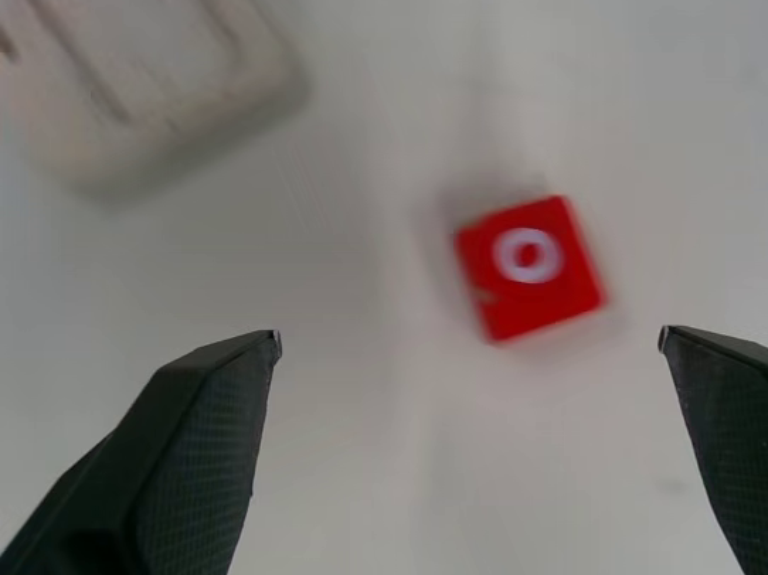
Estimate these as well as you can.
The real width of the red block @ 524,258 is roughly 0.03 meters.
